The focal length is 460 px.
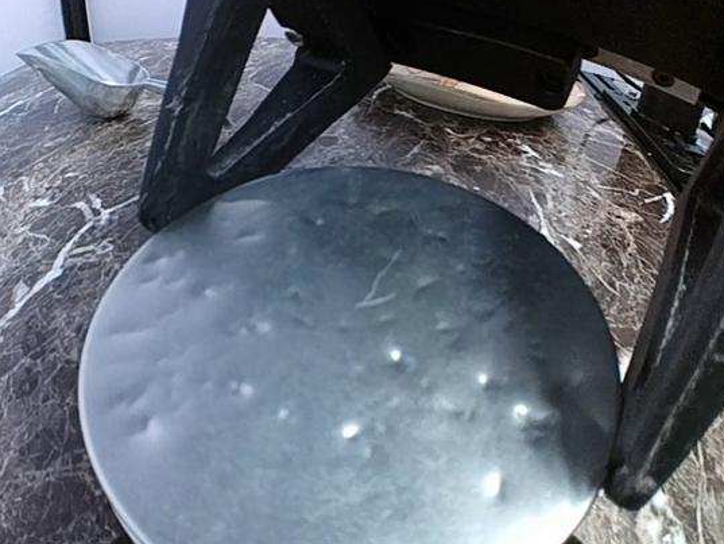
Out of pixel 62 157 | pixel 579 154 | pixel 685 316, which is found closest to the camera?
pixel 685 316

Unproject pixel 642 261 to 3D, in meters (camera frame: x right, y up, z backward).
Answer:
(0.143, 0.007, -0.208)

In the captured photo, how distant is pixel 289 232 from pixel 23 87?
49.6 cm

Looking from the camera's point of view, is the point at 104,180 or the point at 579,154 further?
the point at 579,154

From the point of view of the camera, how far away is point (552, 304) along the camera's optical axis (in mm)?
69

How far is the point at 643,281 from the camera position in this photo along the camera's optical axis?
195mm

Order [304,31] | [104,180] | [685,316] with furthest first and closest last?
[104,180], [304,31], [685,316]

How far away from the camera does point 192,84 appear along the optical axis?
0.232 feet

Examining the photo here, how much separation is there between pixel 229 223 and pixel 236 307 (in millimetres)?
19

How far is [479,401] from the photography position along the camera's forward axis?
0.058 metres

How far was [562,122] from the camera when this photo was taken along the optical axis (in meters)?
0.350

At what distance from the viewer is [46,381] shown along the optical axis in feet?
0.414

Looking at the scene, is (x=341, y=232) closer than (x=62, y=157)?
Yes

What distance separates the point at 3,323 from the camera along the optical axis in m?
0.142

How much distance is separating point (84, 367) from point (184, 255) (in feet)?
0.082

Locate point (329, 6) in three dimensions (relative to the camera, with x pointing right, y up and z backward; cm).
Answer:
(-0.6, 5.9, -9.1)

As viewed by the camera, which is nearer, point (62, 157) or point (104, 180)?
point (104, 180)

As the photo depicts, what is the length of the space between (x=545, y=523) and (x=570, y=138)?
0.335 meters

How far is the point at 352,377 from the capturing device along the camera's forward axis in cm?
6.0

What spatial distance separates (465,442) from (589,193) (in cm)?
24.7

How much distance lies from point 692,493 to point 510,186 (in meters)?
0.181

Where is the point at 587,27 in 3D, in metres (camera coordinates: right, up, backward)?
(0.048, 0.051, -0.080)

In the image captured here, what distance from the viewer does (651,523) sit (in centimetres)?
10.6
